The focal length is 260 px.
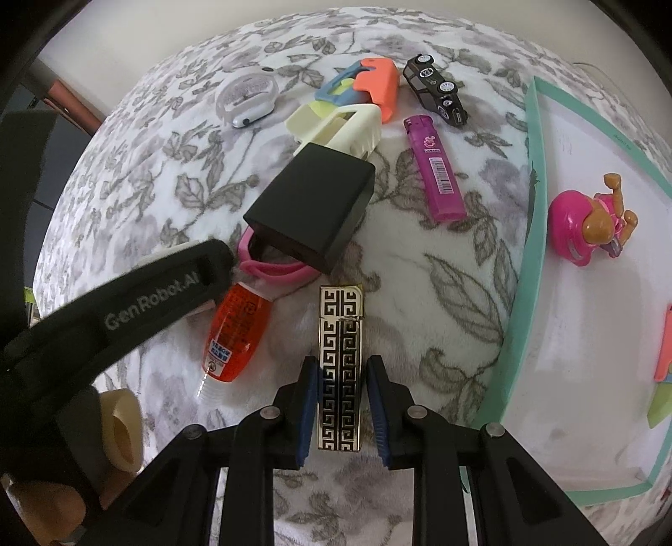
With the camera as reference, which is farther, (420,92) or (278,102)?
(278,102)

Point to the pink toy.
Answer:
(588,227)

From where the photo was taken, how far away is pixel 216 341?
12.3 cm

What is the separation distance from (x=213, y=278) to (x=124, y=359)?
0.166 meters

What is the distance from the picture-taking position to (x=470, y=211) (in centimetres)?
13.1

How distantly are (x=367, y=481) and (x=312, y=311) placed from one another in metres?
0.100

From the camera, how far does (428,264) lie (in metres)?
0.130

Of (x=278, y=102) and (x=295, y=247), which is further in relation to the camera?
(x=278, y=102)

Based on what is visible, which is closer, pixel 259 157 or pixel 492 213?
pixel 492 213

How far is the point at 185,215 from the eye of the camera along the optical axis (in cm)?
16.8

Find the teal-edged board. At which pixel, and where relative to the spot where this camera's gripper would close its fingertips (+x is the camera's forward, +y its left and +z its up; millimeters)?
[519,294], offset (-18, -92, 37)

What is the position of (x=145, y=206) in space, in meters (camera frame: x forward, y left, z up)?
(0.184, 0.187, 0.086)

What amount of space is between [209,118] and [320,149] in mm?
185

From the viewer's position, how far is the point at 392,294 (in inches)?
5.16

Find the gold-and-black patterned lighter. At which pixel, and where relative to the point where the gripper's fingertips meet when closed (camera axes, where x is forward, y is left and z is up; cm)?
(339, 366), offset (-1.6, 0.1, 0.5)

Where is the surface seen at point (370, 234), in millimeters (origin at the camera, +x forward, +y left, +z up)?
(139, -16, 34)

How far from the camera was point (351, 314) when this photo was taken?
11.9cm

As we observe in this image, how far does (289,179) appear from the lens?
4.14 inches

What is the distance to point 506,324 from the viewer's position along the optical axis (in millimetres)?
117

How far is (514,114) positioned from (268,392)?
0.899 feet
